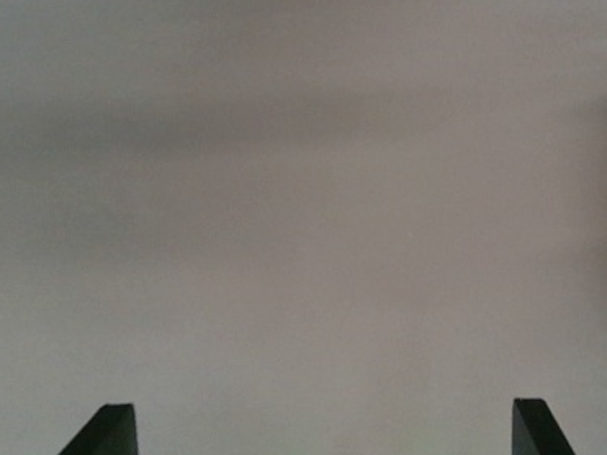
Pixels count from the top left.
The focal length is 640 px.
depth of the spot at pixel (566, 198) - 45.5 centimeters.
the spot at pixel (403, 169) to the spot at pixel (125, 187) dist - 21.8 centimeters.
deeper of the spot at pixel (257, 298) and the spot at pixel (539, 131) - The spot at pixel (257, 298).
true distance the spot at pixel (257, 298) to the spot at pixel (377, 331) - 10.6 centimeters.
